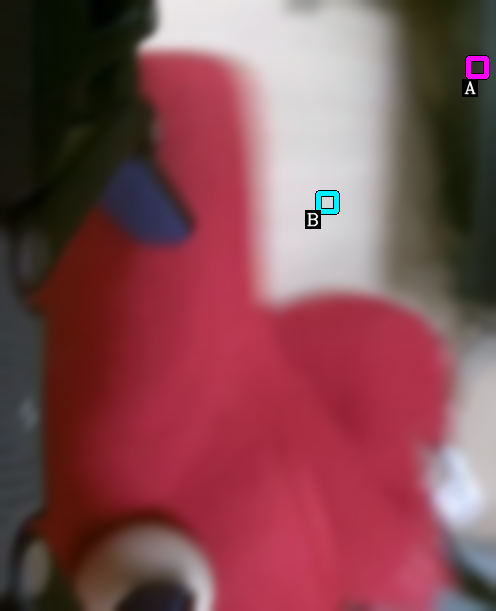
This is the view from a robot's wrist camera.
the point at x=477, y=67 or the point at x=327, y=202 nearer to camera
The point at x=477, y=67.
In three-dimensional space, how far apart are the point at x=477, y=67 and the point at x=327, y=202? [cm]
12.5 cm.
